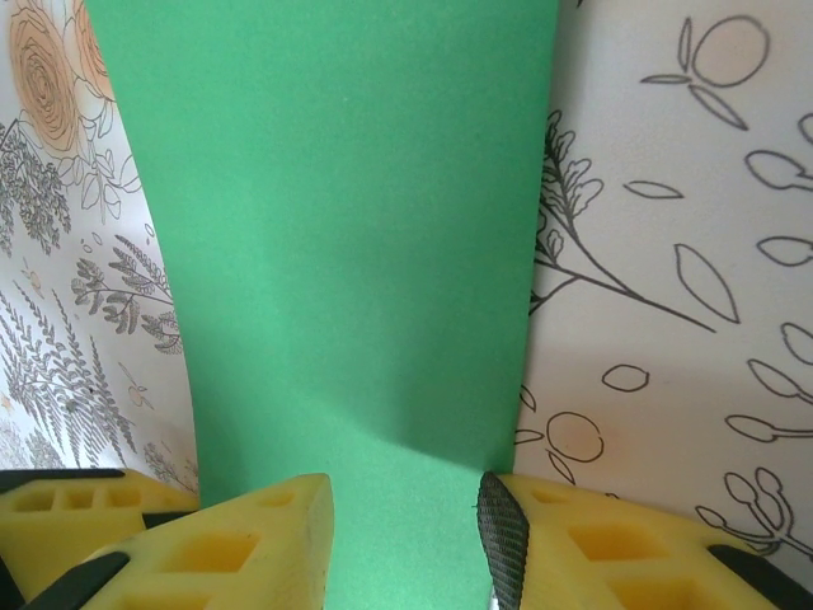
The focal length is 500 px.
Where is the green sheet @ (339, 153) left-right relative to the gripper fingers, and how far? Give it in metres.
0.013 metres left
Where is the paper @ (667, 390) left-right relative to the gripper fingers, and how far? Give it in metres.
0.034 metres right
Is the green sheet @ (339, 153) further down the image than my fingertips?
no
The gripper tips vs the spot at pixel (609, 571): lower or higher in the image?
higher
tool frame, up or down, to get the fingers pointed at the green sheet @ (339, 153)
up
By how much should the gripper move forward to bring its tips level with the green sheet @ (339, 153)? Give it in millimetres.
~20 millimetres
